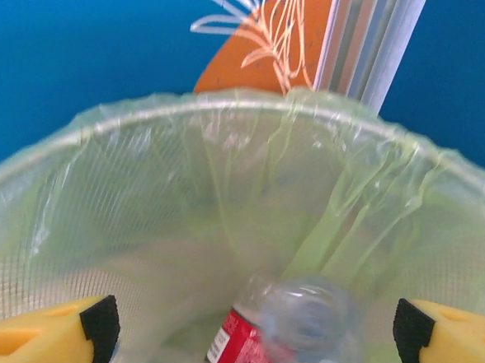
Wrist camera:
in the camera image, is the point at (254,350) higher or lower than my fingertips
lower
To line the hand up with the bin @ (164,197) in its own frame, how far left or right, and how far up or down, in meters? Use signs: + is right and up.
[-0.058, -0.022]
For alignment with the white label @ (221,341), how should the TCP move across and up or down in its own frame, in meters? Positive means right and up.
[-0.026, -0.141]
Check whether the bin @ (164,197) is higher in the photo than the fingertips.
yes
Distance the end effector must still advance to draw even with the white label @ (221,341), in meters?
0.105
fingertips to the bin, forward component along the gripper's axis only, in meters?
0.117
